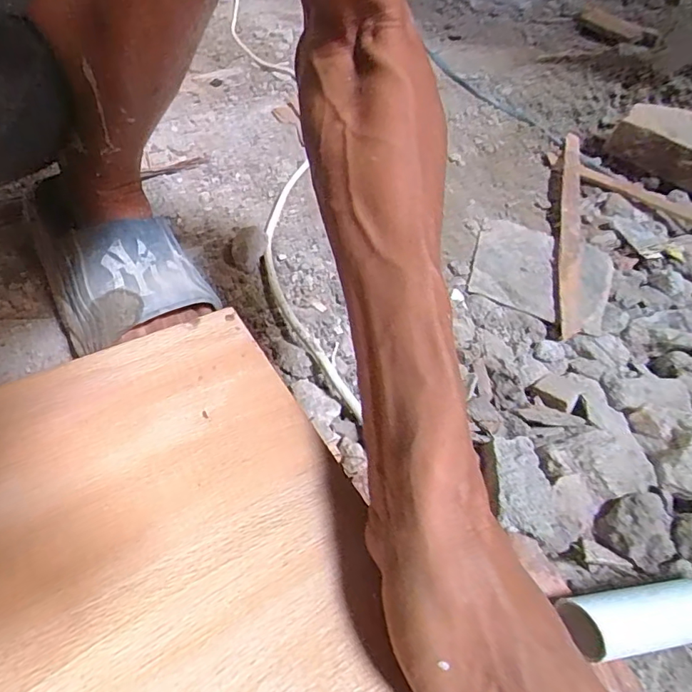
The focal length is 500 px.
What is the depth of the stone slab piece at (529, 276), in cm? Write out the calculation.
Edges: (473, 256), (609, 294)
True size ≈ 16.2 cm
Size in pixels = √((609 - 473)² + (294 - 256)²) = 141 px
Depth = focal length · true size / size in pixels = 500 · 16.2 / 141 = 57.4 cm
